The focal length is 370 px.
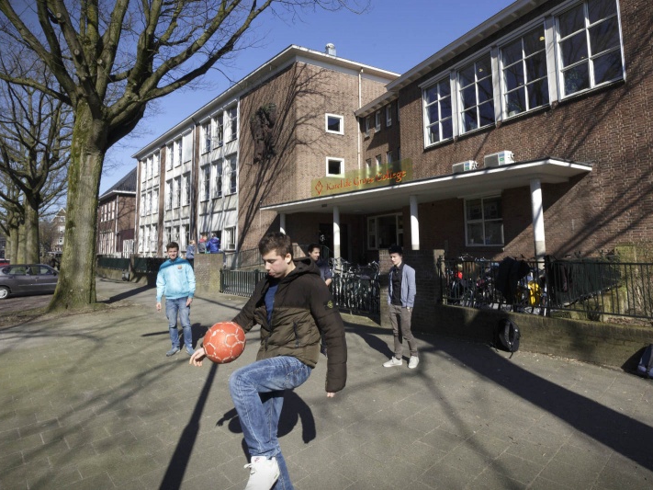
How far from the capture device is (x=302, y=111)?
21614 mm

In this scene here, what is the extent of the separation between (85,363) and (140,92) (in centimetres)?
847

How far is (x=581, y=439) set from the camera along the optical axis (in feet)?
11.4

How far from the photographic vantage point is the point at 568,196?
1156 centimetres

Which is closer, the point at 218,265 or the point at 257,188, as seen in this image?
the point at 218,265

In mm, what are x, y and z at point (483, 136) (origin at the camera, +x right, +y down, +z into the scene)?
(6184, -4266, 14577)

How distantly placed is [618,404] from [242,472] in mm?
4269

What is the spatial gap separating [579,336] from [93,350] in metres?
8.53

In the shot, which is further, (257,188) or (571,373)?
(257,188)

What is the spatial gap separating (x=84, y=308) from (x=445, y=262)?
10.4 meters

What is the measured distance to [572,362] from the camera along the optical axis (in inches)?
232

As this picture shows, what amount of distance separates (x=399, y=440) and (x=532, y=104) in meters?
13.4

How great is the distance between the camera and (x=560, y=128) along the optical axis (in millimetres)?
12024

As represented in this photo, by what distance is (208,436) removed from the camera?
3626 millimetres

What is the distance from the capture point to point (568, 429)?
3698 mm

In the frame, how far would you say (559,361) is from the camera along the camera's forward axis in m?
5.97

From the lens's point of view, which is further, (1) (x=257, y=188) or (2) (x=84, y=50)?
(1) (x=257, y=188)

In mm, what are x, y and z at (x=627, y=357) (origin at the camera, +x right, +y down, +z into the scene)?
(4476, 1664, 5494)

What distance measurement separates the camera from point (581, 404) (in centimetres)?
431

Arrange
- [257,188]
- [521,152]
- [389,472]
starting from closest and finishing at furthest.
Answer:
[389,472], [521,152], [257,188]

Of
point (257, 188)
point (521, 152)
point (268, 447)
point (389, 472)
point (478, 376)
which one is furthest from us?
point (257, 188)

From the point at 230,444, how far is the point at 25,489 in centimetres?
152

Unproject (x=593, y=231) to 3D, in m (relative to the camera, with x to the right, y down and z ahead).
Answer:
(7.93, -0.41, 10.97)
